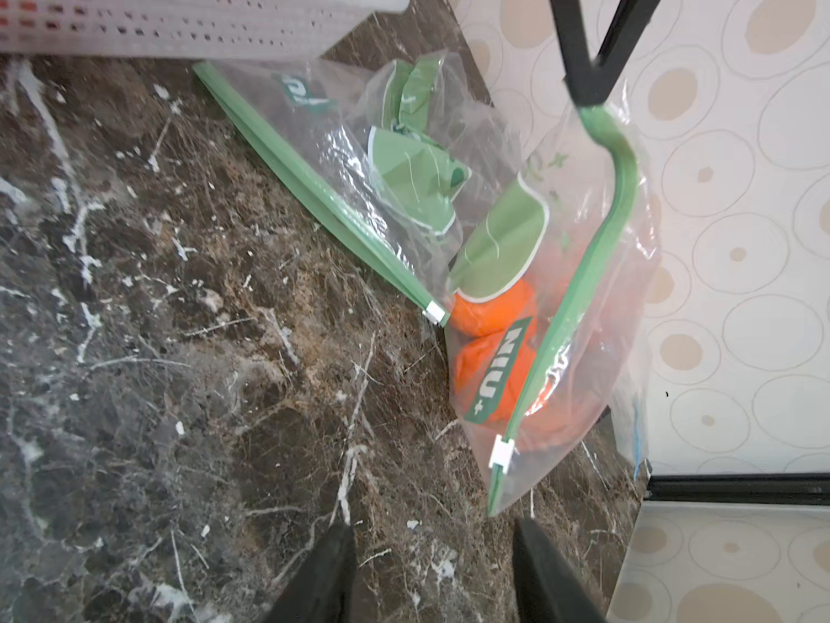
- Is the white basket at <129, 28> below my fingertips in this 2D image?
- No.
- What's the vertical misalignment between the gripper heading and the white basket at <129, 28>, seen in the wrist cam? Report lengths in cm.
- 14.1 centimetres up in the wrist view.
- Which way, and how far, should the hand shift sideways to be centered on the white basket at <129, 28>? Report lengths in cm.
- It's 18.8 centimetres to the left.
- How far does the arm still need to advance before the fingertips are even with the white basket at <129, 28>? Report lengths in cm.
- I'd say 21.5 centimetres.
